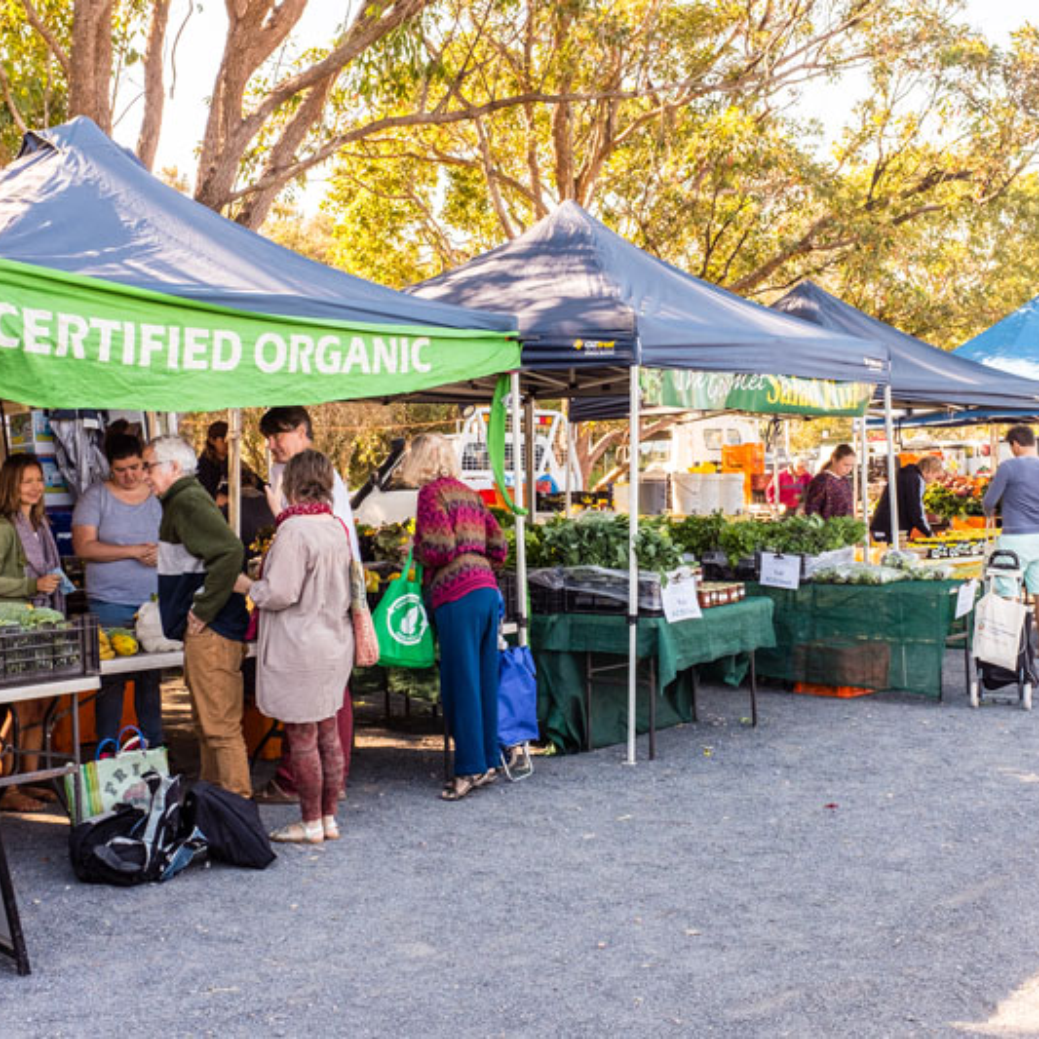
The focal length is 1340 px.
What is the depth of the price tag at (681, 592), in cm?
760.5
